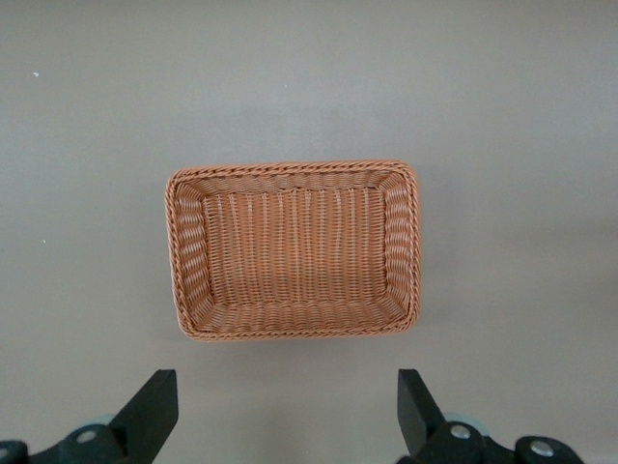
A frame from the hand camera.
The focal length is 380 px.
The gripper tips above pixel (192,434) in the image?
Yes

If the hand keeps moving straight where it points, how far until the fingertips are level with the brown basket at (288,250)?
41.0 cm

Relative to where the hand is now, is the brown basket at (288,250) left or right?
Left

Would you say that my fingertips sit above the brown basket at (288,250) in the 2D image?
No

